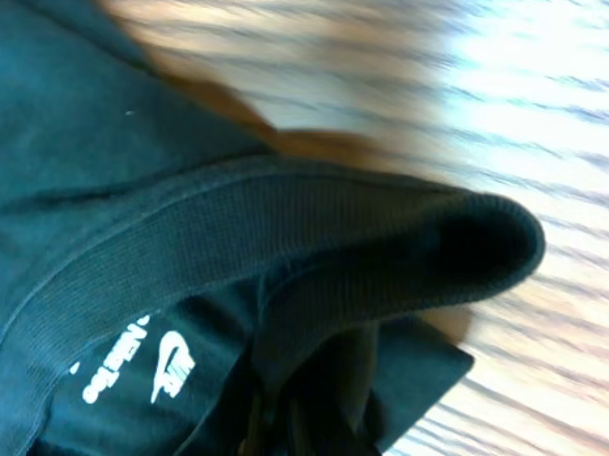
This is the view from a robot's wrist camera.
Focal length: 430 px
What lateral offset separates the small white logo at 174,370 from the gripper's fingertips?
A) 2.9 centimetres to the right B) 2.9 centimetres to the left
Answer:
B
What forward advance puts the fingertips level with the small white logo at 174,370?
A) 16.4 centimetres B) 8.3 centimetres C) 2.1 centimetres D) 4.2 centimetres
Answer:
C
